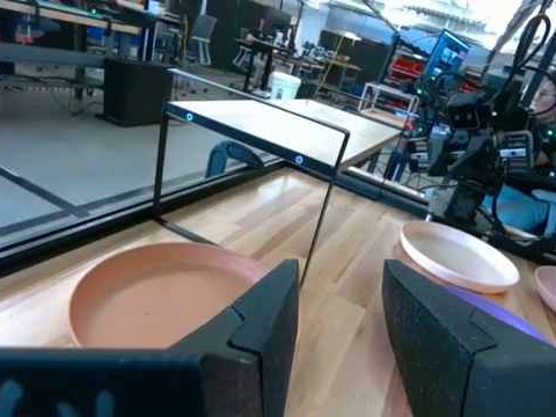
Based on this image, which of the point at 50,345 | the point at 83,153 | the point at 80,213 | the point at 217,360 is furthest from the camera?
the point at 83,153

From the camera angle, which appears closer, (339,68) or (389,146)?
(389,146)

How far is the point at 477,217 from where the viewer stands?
0.715 meters

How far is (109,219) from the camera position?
425 millimetres

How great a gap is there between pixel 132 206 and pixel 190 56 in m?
5.359

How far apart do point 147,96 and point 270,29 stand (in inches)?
81.94

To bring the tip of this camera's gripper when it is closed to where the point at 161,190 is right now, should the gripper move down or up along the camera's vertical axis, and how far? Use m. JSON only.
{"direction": "up", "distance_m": 0.043}

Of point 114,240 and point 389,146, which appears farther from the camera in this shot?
point 389,146

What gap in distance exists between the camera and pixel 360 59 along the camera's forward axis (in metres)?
4.768

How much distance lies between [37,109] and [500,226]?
3.866 m

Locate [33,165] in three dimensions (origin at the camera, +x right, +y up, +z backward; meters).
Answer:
(-1.548, 0.275, -2.514)

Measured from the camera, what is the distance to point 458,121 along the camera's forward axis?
0.548m

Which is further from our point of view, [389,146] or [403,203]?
[403,203]

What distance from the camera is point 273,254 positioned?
46.7 cm

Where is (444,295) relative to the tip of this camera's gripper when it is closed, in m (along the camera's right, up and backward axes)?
(0.016, 0.001, 0.031)

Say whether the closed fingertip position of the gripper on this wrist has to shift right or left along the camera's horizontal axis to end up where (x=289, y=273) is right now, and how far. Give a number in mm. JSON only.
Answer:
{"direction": "left", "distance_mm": 17}

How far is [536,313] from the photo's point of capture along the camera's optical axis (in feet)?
1.559

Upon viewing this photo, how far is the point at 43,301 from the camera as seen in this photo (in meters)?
0.316

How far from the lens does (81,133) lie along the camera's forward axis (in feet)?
10.553

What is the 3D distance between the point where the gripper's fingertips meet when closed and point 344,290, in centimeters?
33.4

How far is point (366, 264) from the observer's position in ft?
1.625

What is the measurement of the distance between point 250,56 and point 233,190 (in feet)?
15.960

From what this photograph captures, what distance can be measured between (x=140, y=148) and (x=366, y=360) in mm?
3213

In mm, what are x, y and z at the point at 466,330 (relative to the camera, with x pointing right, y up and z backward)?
(33, -22, -63)

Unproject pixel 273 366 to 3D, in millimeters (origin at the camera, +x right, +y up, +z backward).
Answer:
(-1, -28, -67)

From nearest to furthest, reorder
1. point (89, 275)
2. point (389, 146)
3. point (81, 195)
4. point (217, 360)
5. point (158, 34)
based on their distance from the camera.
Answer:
point (217, 360) → point (89, 275) → point (389, 146) → point (81, 195) → point (158, 34)

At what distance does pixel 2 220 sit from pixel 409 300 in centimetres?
226.1
